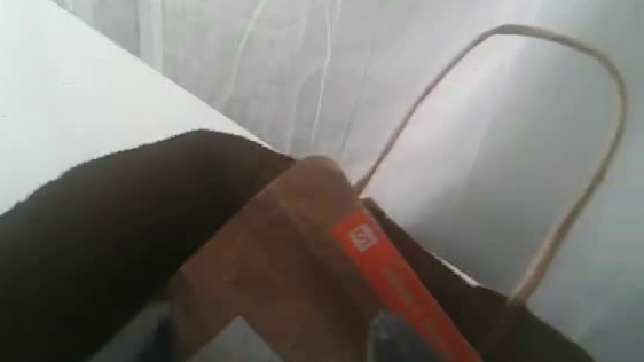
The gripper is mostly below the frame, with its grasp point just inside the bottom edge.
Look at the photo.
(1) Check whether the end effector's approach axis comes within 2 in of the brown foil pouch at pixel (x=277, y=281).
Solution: yep
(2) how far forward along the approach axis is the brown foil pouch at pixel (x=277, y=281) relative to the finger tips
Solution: 7.4 cm
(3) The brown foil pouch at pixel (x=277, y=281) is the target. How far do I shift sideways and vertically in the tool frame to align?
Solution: 0.2 cm right, then 2.4 cm down
